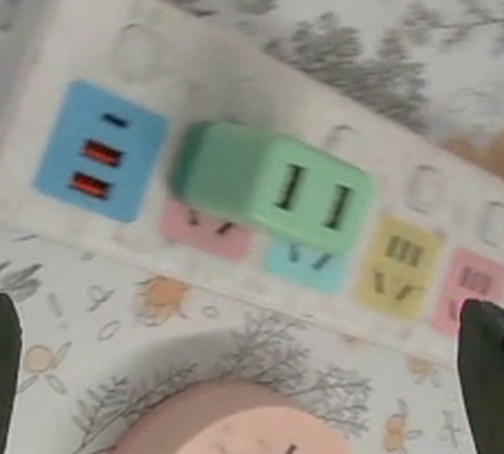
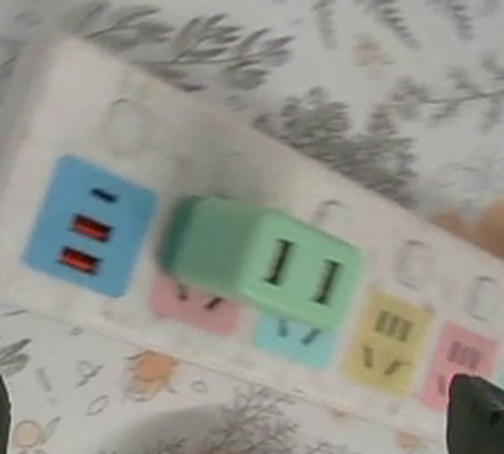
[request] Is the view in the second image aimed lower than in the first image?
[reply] No.
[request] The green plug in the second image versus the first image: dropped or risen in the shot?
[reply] Dropped.
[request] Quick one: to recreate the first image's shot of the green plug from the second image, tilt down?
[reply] Yes.
